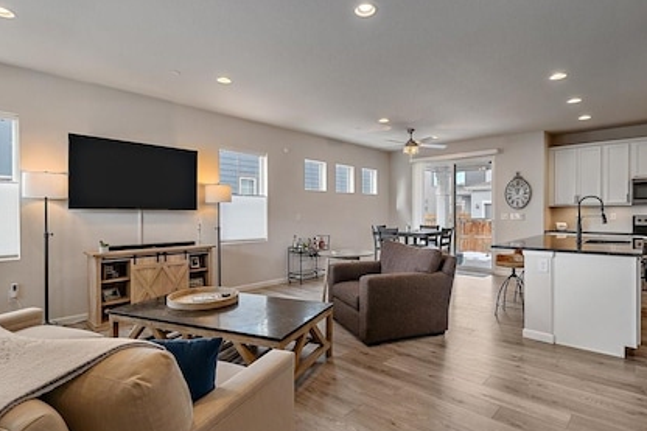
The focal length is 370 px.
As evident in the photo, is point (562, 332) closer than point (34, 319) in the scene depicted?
No

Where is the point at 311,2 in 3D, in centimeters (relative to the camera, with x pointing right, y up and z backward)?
(-7, 147, -254)

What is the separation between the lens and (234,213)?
5.84 metres

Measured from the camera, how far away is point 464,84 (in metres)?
4.13

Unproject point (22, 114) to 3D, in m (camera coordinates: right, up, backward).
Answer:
(-3.07, 1.04, -3.96)

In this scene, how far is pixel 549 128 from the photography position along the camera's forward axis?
6.15 m

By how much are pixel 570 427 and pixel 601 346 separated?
1.40 metres

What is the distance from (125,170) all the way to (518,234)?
21.3ft

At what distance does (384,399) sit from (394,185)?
680cm

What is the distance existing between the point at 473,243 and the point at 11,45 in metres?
7.50

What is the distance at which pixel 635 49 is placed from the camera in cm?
312

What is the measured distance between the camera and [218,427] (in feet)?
4.08

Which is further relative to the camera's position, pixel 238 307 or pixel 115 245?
pixel 115 245

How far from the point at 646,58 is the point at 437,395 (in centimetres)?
362

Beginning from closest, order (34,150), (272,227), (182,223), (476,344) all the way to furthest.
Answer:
1. (476,344)
2. (34,150)
3. (182,223)
4. (272,227)

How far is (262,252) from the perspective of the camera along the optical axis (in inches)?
242

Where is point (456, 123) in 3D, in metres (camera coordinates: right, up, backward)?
(2.20, 1.51, -5.93)

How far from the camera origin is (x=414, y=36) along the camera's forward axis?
300 cm

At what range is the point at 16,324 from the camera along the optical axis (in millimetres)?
2285

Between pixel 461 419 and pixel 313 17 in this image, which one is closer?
pixel 461 419

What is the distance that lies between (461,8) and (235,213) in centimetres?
429

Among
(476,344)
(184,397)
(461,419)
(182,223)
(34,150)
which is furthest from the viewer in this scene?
(182,223)

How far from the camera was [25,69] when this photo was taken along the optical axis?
3.96 metres
